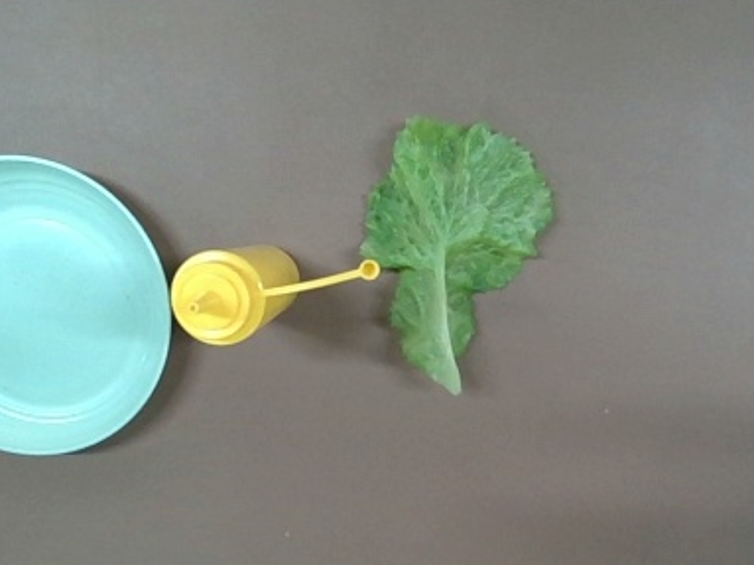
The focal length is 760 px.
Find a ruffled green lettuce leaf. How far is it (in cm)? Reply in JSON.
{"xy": [449, 235], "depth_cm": 48.6}
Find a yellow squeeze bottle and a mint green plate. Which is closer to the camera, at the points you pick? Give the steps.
Yellow squeeze bottle: at (233, 290), depth: about 36.8 cm
Mint green plate: at (26, 302), depth: about 52.0 cm
Comparison: 36.8 < 52.0
Closer: yellow squeeze bottle
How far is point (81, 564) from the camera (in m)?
0.565
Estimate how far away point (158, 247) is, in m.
0.515
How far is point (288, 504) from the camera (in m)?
0.550
